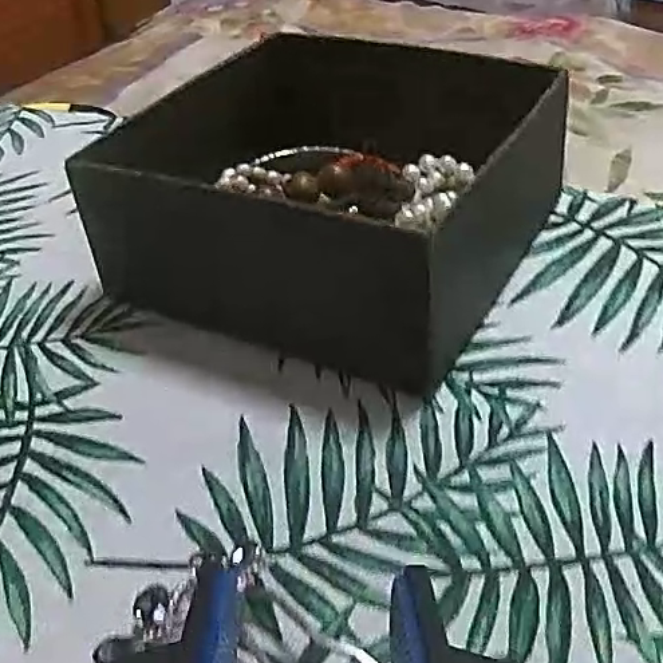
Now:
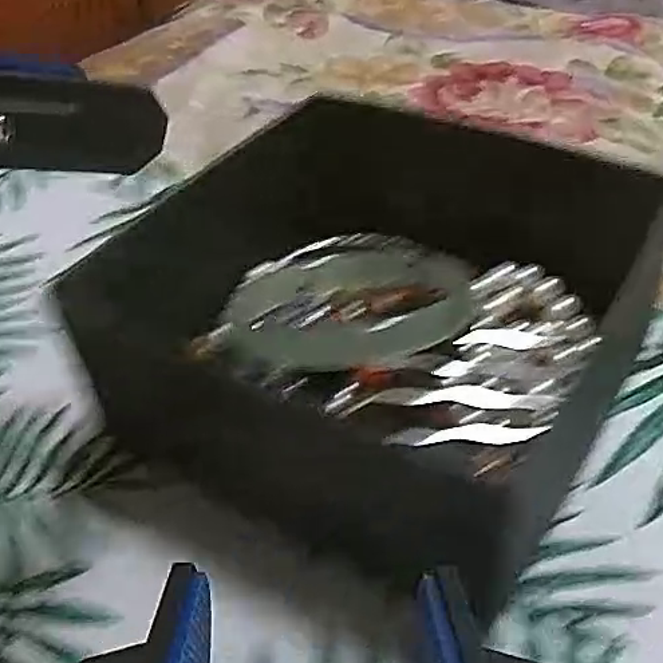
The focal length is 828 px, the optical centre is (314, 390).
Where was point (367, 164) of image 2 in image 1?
[317, 87]
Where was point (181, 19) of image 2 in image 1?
[142, 34]
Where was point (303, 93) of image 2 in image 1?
hidden
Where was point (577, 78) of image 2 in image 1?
hidden
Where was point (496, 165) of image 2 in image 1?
[419, 76]
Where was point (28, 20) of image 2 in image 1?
out of view
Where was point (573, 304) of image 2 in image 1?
hidden
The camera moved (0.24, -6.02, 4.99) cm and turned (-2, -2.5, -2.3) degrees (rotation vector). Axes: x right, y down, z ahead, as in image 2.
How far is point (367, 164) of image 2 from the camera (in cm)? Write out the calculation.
Same point in image 1: (317, 87)
Lens distortion: too large to triangulate
Depth ≈ 27.1 cm
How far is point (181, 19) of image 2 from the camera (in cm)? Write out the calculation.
Same point in image 1: (142, 34)
Lens distortion: too large to triangulate
Depth ≈ 123.7 cm
